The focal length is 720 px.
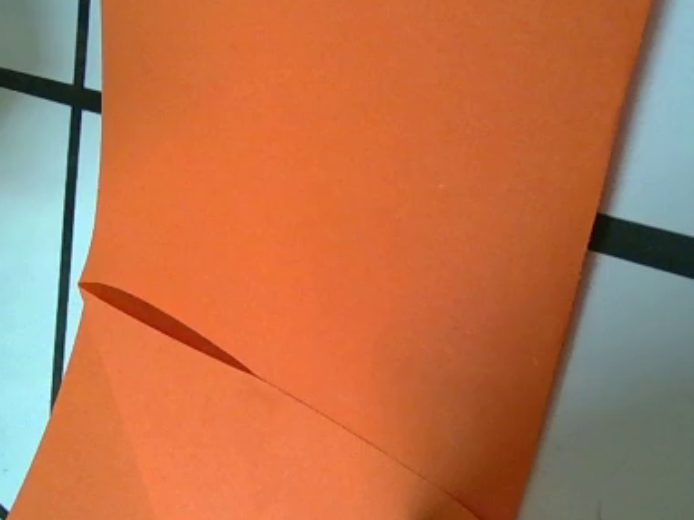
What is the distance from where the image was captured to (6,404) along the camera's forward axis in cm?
16.7

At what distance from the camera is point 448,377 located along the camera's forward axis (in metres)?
0.088

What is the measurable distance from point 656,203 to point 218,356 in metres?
0.072

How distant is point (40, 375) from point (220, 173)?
0.242ft

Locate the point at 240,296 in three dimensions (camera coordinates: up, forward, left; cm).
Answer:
(-0.6, 11.2, 1.6)

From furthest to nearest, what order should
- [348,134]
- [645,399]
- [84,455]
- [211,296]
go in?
[84,455]
[211,296]
[348,134]
[645,399]

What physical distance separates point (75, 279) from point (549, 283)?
0.101 metres

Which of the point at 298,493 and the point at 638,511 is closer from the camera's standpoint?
the point at 638,511

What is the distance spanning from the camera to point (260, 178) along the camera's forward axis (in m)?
0.108

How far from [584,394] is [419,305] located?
0.024 meters

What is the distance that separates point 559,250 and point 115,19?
3.51 inches

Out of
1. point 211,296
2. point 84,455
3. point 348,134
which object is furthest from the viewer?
point 84,455

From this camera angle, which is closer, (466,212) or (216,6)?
(466,212)

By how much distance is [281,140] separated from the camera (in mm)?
105

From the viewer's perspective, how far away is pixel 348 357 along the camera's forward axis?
0.098 metres

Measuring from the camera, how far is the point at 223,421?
4.51 inches

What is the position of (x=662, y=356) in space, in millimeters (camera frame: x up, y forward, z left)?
(-10, 71, -32)

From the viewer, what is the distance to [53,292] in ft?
0.493

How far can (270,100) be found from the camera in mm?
106

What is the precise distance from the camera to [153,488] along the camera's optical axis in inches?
4.99

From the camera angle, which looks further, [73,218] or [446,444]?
[73,218]

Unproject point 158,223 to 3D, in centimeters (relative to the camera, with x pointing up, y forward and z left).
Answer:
(0.6, 12.5, 3.2)

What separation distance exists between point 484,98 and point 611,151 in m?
0.016
